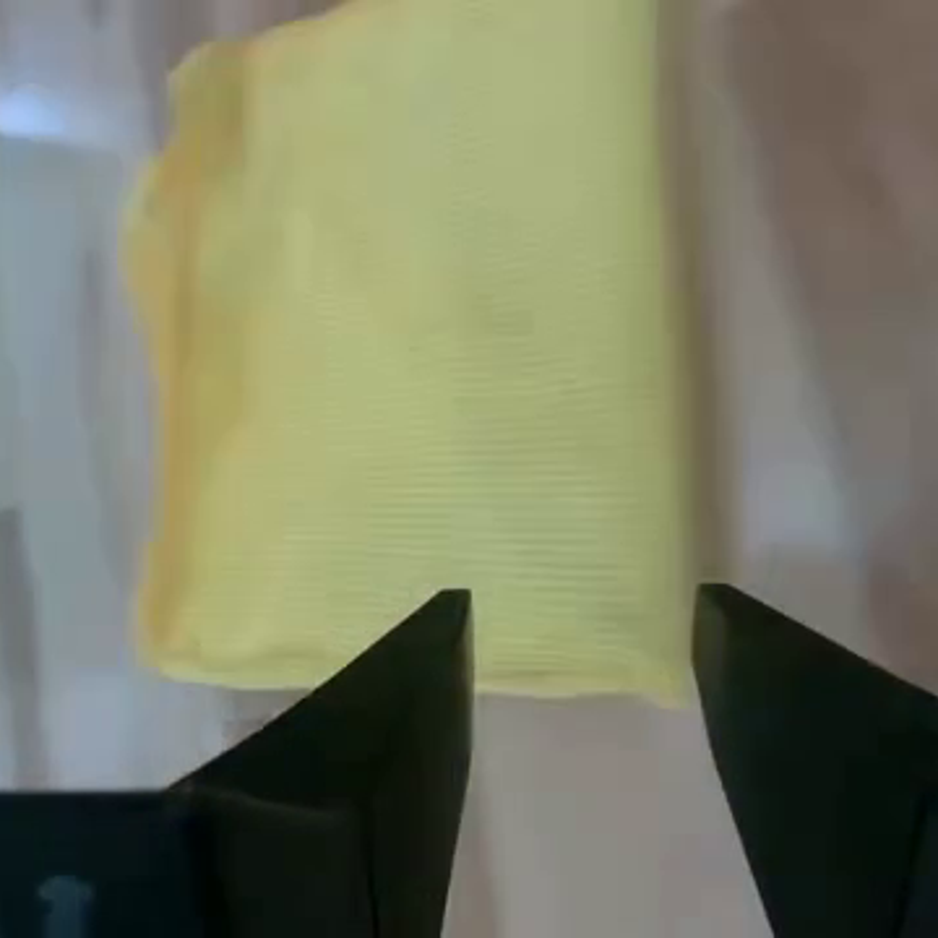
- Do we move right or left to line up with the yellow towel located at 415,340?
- Left, judging by the image.
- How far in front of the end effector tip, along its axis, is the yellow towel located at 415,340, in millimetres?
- Approximately 63 mm.
